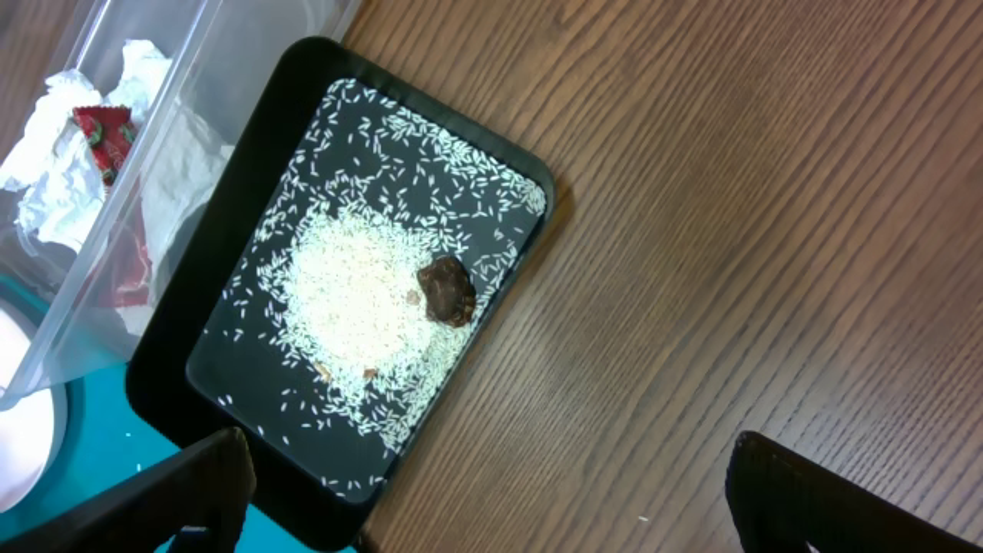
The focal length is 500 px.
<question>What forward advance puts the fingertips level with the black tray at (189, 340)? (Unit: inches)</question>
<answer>8.9 in</answer>
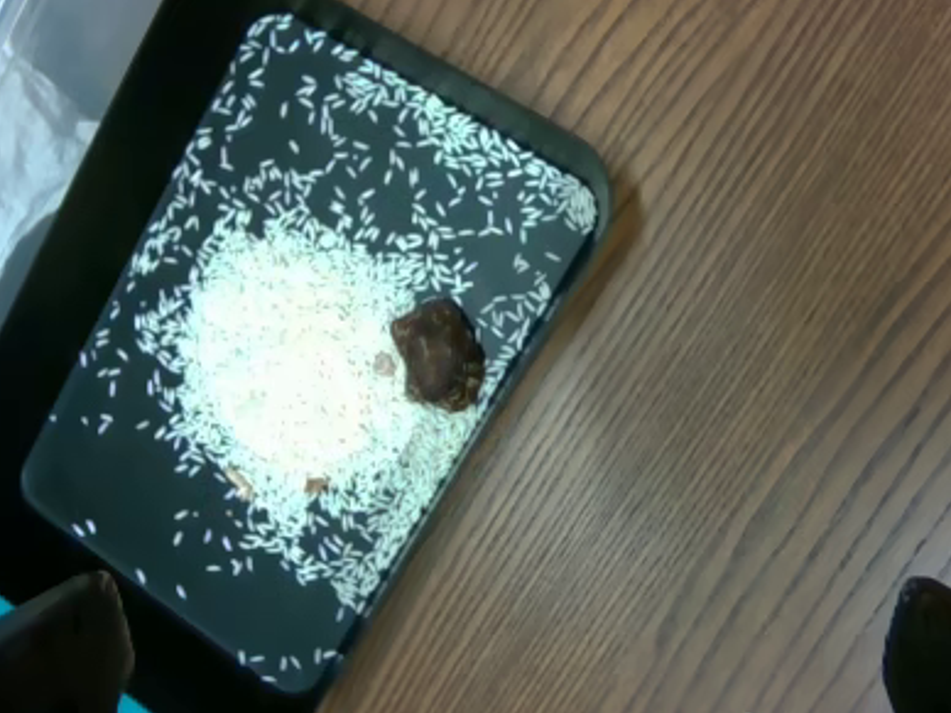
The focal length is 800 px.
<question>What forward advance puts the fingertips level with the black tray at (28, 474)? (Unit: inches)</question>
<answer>8.8 in</answer>
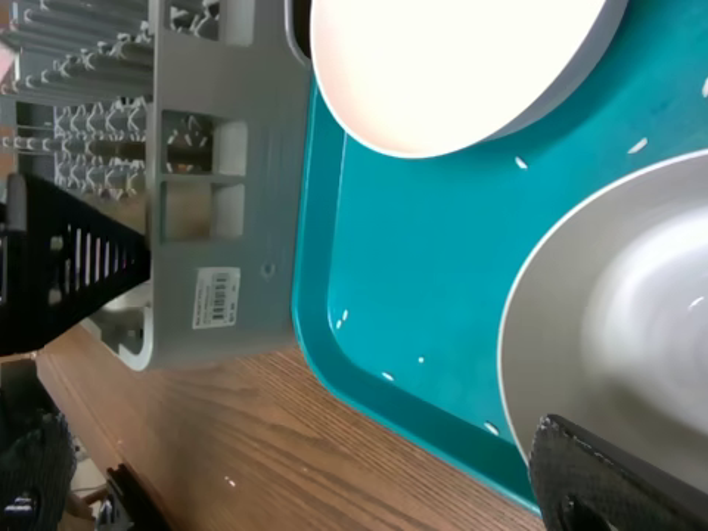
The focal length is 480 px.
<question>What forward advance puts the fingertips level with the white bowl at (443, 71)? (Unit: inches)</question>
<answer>5.9 in</answer>
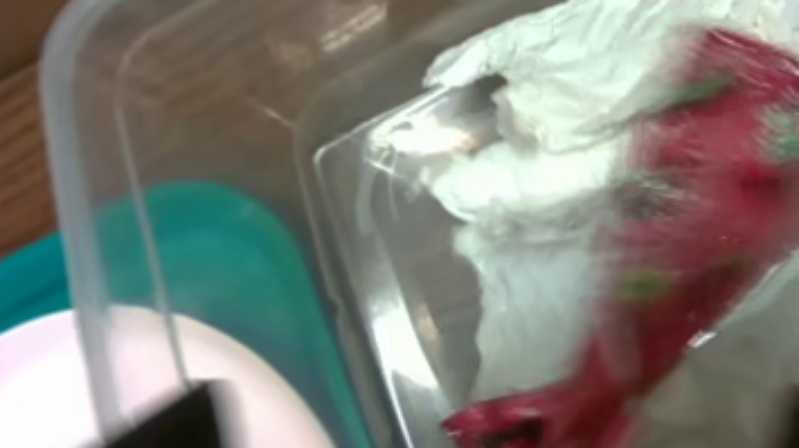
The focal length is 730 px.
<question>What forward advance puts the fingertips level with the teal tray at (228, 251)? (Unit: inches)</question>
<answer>4.8 in</answer>
